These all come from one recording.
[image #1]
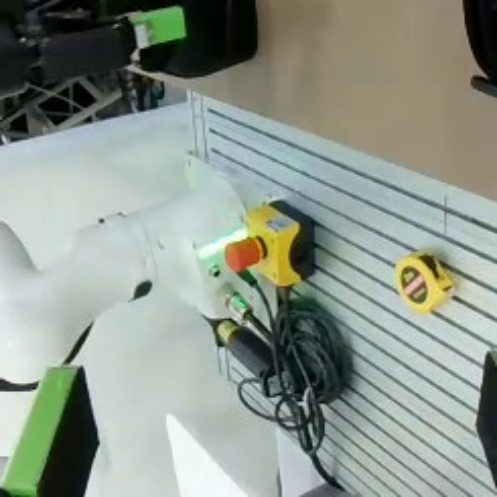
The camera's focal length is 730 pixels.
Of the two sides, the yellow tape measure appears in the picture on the right.
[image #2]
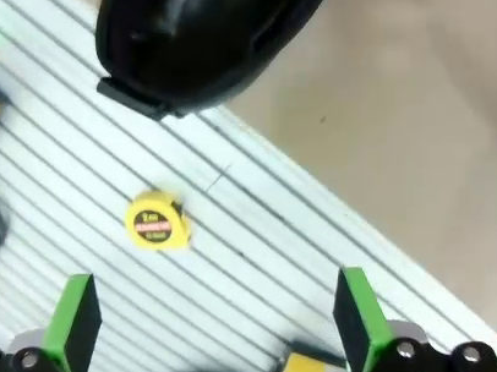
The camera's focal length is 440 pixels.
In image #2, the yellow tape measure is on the left.
